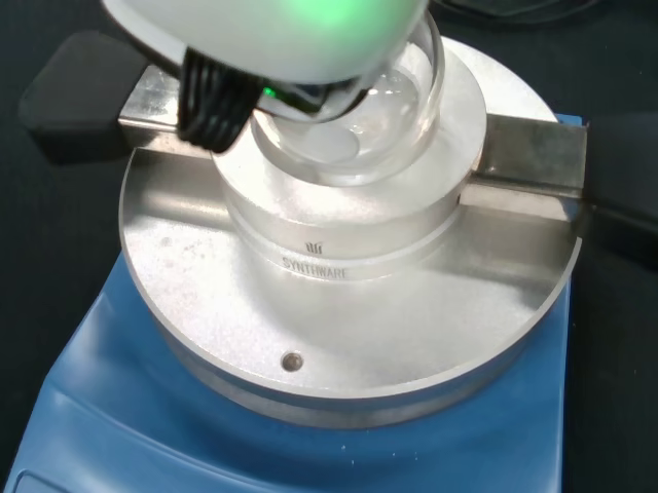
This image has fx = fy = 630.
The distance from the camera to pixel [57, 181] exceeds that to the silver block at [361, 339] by 140 millimetres.
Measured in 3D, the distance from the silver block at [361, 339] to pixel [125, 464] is 80 millimetres.
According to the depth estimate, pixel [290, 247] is 173 millimetres from the camera.
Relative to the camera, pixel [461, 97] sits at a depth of 176 millimetres.
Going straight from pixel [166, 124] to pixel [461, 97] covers 84 millimetres.
